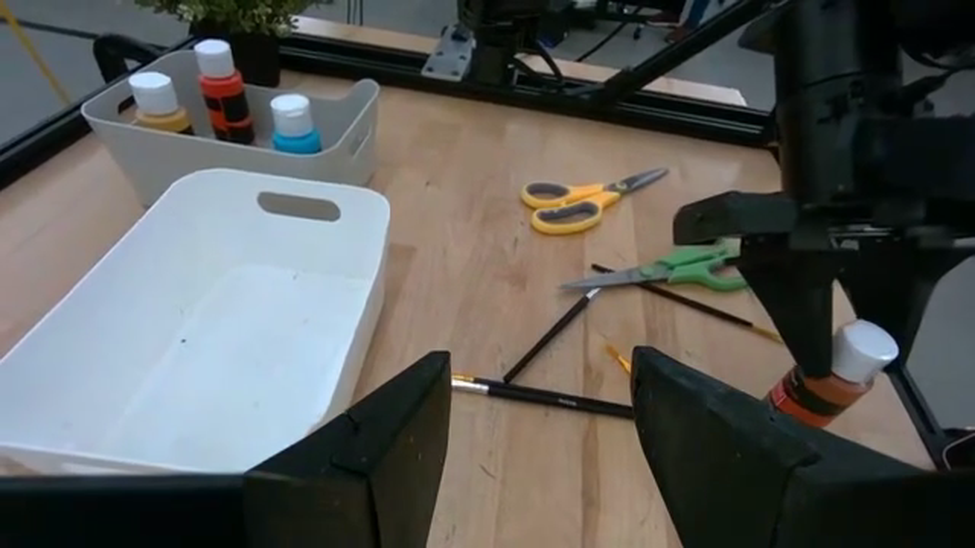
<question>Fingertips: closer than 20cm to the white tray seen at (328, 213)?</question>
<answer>no</answer>
